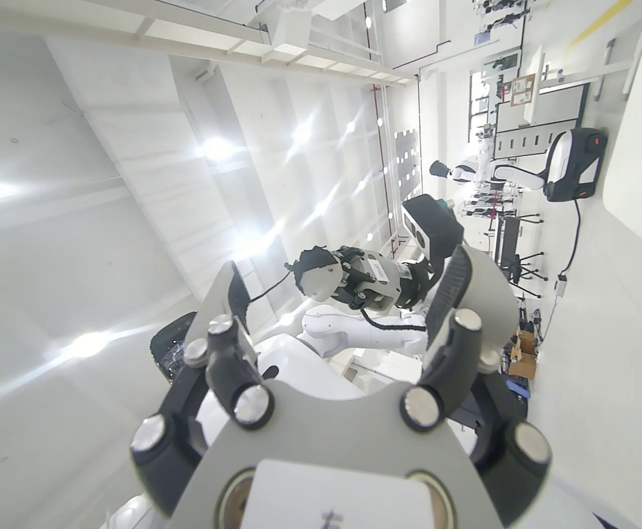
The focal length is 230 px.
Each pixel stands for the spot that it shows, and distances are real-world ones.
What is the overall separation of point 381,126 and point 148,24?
248.09 inches

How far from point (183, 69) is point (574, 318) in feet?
22.83

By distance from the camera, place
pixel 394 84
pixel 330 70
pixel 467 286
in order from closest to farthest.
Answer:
pixel 467 286
pixel 330 70
pixel 394 84

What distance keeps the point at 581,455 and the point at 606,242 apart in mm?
1777

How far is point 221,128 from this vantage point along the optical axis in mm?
4770

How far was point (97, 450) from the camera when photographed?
3.42 m

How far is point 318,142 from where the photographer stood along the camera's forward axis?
6.01 metres

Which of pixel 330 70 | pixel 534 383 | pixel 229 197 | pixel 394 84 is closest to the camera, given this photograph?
pixel 534 383

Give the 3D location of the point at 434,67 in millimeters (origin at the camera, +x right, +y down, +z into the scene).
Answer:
(2828, -5431, 6730)

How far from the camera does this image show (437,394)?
64mm

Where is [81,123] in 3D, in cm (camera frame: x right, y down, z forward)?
(-408.4, -195.5, 350.3)

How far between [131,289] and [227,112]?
3875 millimetres

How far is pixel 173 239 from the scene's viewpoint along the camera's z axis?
422.0 cm

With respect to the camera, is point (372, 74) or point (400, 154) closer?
point (372, 74)

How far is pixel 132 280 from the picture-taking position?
13.381ft

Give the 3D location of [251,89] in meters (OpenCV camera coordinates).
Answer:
(-1.881, -3.335, 4.703)

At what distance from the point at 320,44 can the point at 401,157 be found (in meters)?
4.21

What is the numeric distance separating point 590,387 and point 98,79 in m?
6.89

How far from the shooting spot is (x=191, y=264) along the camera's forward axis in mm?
4491

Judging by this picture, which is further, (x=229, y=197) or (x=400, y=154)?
(x=400, y=154)

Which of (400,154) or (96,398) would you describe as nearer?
(96,398)

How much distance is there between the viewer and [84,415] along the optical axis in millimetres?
3352

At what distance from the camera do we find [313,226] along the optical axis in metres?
6.18
